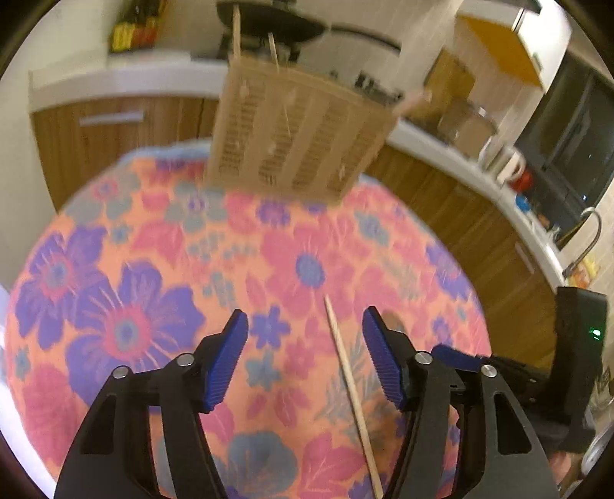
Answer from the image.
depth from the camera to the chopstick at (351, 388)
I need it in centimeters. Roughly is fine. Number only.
16
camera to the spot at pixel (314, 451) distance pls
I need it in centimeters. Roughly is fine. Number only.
12
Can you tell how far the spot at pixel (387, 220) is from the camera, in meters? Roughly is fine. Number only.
0.34
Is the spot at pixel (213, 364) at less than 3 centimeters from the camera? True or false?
False.
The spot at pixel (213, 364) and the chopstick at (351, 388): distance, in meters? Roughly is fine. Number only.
0.13
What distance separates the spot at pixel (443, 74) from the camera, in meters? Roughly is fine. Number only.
0.75
